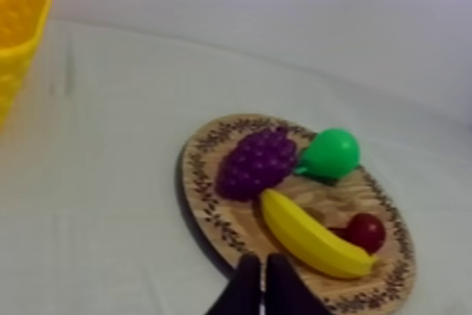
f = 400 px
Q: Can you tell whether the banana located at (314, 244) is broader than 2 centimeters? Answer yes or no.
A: yes
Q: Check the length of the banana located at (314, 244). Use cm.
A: 13 centimeters
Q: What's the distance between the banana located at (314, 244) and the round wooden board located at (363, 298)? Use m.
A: 0.08 meters
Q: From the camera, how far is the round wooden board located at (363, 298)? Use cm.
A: 40 centimeters
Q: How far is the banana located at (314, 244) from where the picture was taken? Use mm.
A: 392 millimeters
